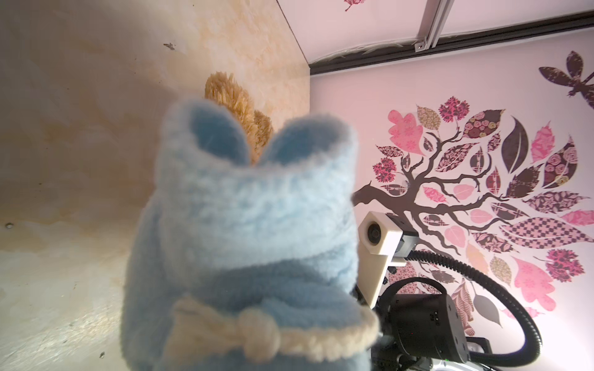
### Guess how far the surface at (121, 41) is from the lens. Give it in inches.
Roughly 7.7 in from the viewpoint.

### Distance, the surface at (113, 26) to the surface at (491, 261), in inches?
I get 38.1 in.

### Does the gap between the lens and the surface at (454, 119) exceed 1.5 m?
no

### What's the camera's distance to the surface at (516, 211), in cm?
Looks like 63.1 cm.

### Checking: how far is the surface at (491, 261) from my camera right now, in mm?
It's about 645 mm away.

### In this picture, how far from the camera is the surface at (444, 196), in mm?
I'd say 690 mm.

